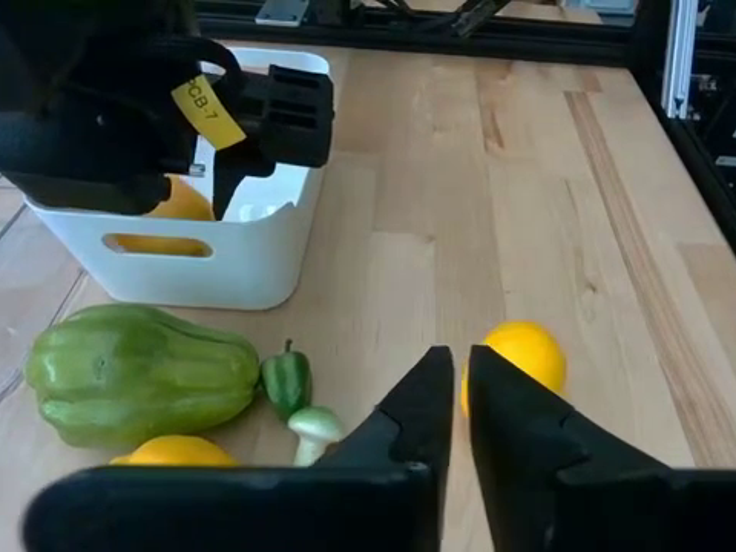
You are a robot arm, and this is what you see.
Input: Packing a shelf left to right in the order shown in the photo, does the small green pepper near column 287, row 384 go in after or before the fruit near column 141, row 376?
Output: after
Input: Would nudging the fruit near column 141, row 376 rightward in the camera's view give it more room from the small green pepper near column 287, row 384?
Output: no
